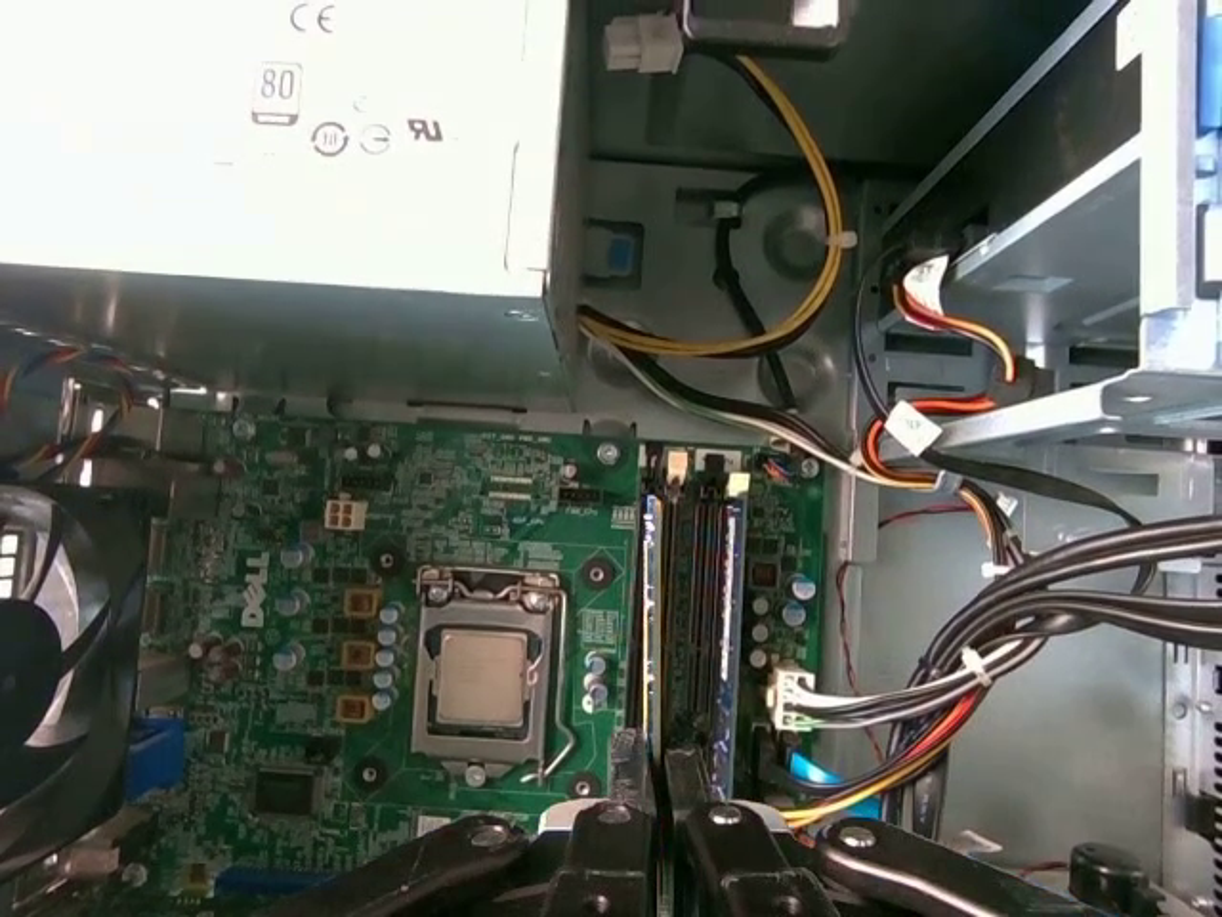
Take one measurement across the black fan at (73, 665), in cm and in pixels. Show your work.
Actual size ≈ 9.2 cm
Edges: (73, 488), (73, 839)
Size in the image = 839 - 488 = 351 px
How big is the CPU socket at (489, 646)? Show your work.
Actual size ≈ 6.9 cm
Edges: (486, 770), (492, 570)
Size in the image = √((492 - 486)² + (770 - 570)²) = 200 px
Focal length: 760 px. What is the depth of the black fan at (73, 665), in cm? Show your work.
Depth = focal length · actual size / size in the image = 760 · 9.2 / 351 = 19.9 cm
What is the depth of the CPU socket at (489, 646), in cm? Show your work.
Depth = focal length · actual size / size in the image = 760 · 6.9 / 200 = 26.2 cm
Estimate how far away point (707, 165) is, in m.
0.291
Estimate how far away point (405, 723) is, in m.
0.264
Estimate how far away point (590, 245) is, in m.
0.288
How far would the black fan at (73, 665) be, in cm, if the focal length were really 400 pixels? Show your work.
Depth = focal length · actual size / size in the image = 400 · 9.2 / 351 = 10.5 cm
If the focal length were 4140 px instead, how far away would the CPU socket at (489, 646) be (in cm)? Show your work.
Depth = focal length · actual size / size in the image = 4140 · 6.9 / 200 = 142.8 cm
